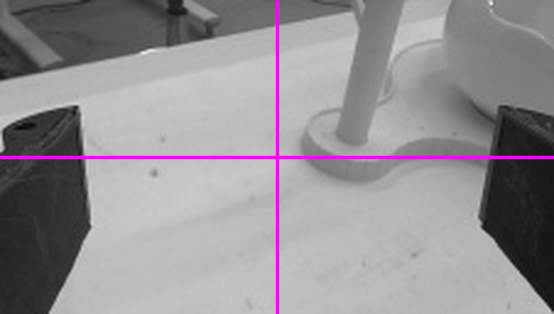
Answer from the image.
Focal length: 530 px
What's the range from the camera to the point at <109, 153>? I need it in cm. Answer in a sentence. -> The point at <109, 153> has a depth from the camera of 31.0 cm.
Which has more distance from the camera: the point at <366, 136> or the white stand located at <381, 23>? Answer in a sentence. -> Depth comparison of the white stand located at <381, 23> and the point at <366, 136>: the farther is the point at <366, 136>.
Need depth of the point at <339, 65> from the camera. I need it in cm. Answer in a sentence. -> The camera is separated from the point at <339, 65> by 43.6 cm.
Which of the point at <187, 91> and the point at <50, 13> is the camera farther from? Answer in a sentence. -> Seen from the camera, of the point at <187, 91> and the point at <50, 13> the further one is the point at <50, 13>.
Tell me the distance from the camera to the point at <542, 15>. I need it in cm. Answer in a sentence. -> Seen from the camera, the point at <542, 15> lies at a depth of 38.1 cm.
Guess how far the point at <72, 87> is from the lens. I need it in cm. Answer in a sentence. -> The range from the camera to the point at <72, 87> is 36.3 cm.
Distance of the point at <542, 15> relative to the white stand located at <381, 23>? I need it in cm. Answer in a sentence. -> As the crow flies, the white stand located at <381, 23> to the point at <542, 15> is 16.3 cm.
